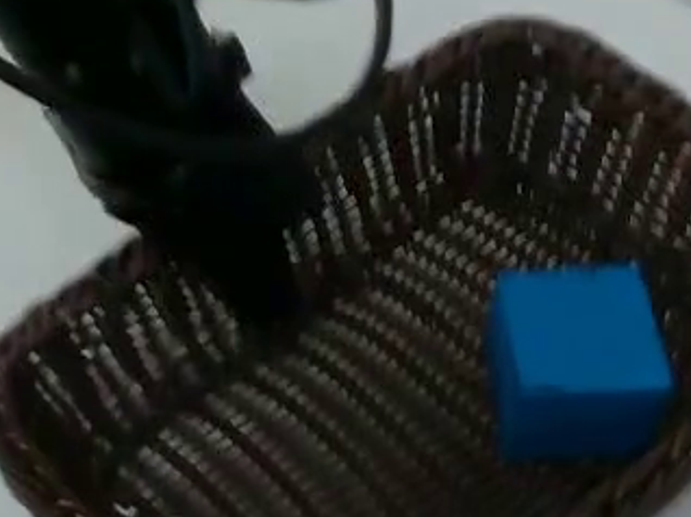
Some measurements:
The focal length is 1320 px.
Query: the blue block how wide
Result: around 64 mm
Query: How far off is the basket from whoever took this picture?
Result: around 483 mm
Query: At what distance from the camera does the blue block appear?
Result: around 487 mm
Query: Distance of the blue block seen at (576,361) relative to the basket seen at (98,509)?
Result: around 183 mm
